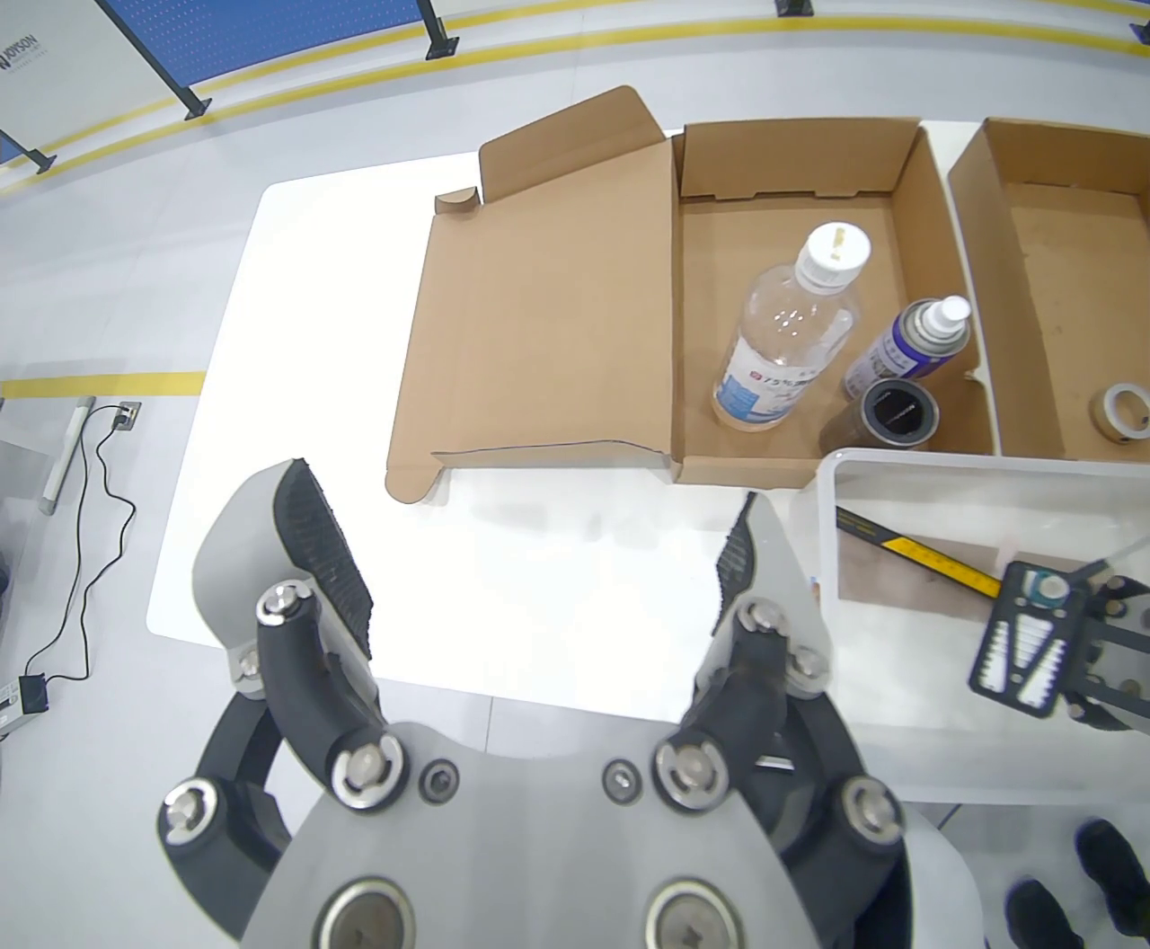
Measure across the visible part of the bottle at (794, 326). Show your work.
Actual size ~ 6.1 cm
Edges: (745, 305), (840, 346)
Size in pixels = sqrt((840 - 745)**2 + (346 - 305)**2) = 103 px
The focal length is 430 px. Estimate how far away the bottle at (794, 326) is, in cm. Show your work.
Depth = focal length * actual size / size in pixels = 430 * 6.1 / 103 = 25.5 cm
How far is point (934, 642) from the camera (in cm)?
30.8
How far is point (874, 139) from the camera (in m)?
0.354
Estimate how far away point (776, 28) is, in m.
1.462
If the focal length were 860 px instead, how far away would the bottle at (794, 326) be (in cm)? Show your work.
Depth = focal length * actual size / size in pixels = 860 * 6.1 / 103 = 50.9 cm
